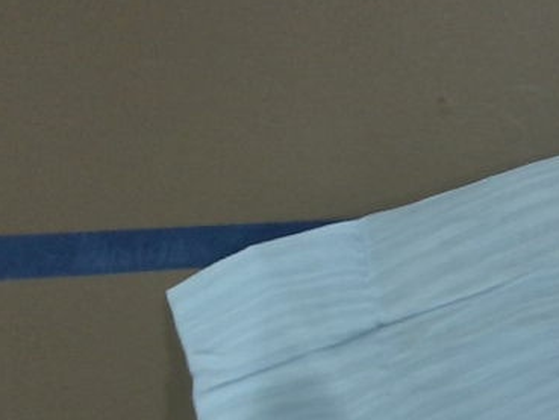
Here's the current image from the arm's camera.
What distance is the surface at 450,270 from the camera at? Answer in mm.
175 mm
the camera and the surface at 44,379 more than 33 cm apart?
no
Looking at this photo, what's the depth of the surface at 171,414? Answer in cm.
16.4 cm
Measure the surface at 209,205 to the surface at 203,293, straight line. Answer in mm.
21 mm
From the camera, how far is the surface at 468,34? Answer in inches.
7.2 in
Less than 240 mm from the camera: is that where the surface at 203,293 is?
yes
